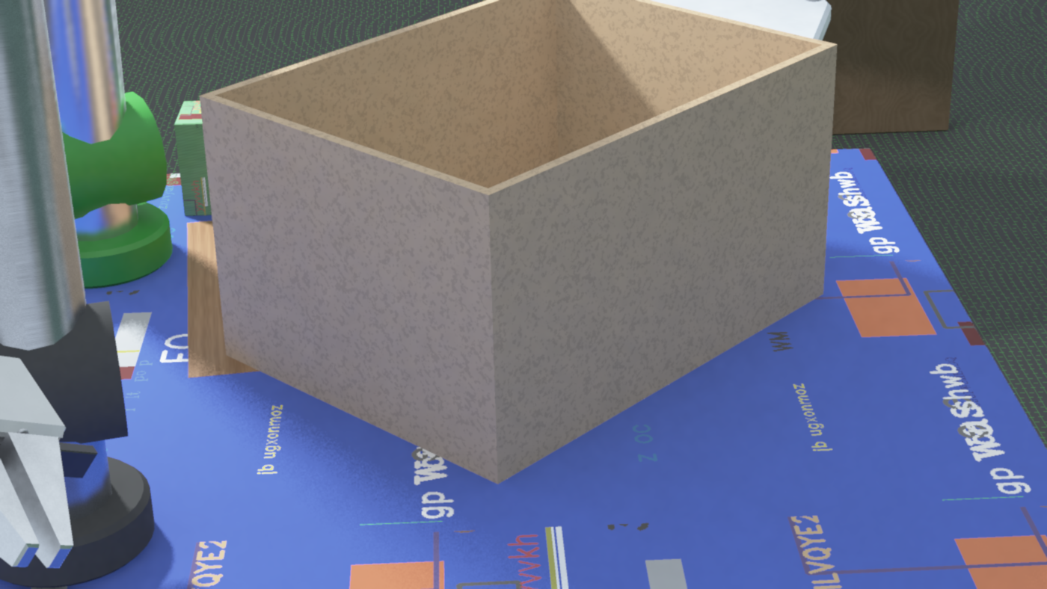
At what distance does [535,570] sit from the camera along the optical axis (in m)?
1.200

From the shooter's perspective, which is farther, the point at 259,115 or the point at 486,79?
the point at 486,79

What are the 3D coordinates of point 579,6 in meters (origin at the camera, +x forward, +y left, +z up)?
(1.627, -0.049, 0.254)

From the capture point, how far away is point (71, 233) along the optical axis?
3.811 ft

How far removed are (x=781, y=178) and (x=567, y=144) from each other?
0.958 feet

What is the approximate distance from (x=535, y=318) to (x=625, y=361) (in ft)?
0.398

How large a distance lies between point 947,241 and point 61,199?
2205 mm

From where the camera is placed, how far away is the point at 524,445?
1.307 metres

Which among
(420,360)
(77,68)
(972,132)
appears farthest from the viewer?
(972,132)

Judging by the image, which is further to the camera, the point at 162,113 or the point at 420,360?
the point at 162,113

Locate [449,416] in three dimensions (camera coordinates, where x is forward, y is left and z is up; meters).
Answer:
(1.308, 0.052, -0.087)

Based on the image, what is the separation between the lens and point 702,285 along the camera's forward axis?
141.7 cm

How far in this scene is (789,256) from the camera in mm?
1500

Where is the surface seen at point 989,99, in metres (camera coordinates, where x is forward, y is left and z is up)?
(3.732, -0.941, 0.395)

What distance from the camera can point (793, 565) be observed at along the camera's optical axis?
1199 millimetres

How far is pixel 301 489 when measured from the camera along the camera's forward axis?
1.296 metres

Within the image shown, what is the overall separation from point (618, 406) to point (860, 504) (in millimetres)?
207

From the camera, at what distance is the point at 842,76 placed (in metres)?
3.514

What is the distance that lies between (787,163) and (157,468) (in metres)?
0.540

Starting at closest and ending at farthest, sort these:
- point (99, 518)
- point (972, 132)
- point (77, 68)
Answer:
point (99, 518), point (77, 68), point (972, 132)

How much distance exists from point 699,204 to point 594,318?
0.428ft

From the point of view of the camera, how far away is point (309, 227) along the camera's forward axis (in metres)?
1.346

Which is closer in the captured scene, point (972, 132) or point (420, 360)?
point (420, 360)
